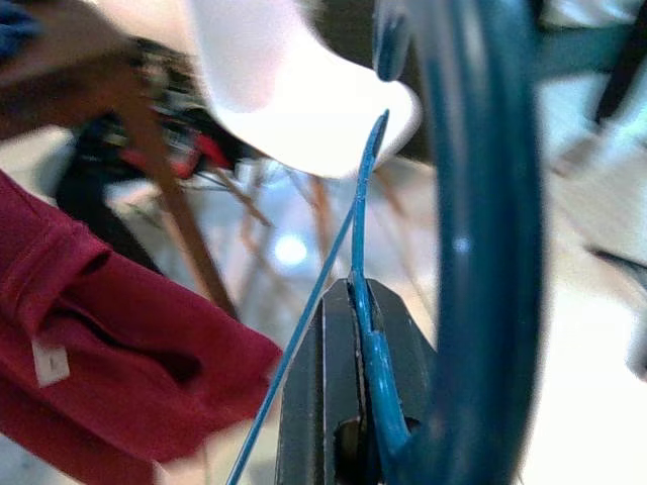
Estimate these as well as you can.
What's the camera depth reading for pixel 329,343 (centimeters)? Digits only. 7.6
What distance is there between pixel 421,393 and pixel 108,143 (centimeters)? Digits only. 94.9
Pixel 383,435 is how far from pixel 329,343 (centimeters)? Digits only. 1.9
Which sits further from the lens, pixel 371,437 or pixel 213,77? pixel 213,77
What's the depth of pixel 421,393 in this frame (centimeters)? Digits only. 6.6
